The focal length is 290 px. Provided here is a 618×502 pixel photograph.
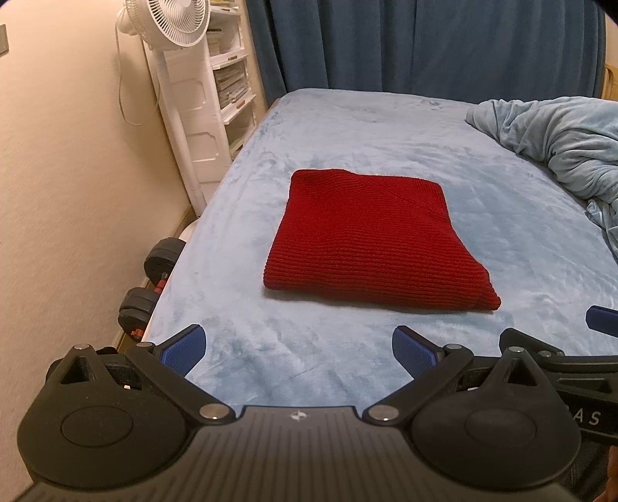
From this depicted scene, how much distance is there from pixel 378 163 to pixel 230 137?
739mm

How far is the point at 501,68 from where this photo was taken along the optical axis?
94.6 cm

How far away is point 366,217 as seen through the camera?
40.7 centimetres

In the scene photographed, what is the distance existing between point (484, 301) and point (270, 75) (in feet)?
4.521

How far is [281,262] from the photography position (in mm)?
372

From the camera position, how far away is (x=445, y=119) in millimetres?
956

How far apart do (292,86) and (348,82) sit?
28.2 centimetres

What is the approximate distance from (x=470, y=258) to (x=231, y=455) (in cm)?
39.5

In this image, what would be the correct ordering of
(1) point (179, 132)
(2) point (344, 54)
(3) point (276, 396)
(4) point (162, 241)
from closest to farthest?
(3) point (276, 396) < (1) point (179, 132) < (4) point (162, 241) < (2) point (344, 54)

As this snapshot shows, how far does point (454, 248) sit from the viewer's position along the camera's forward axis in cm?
36.1

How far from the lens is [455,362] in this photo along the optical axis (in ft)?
0.269

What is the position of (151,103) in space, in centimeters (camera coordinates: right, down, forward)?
(-57.4, -58.9, 87.2)

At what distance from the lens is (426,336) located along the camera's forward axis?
1.119 ft

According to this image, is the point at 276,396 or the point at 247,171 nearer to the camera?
the point at 276,396

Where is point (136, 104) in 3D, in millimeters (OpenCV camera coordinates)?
(-587, -541, 787)

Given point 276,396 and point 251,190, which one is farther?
point 251,190

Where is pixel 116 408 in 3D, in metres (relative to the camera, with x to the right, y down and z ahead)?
(-0.045, 0.037, 0.052)

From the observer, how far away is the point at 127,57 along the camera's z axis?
0.671 m

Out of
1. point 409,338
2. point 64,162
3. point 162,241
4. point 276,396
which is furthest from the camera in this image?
point 162,241

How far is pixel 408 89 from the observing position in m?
1.205

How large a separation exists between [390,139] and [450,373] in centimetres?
85.6

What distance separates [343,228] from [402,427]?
1.136 ft

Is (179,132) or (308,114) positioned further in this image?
(308,114)
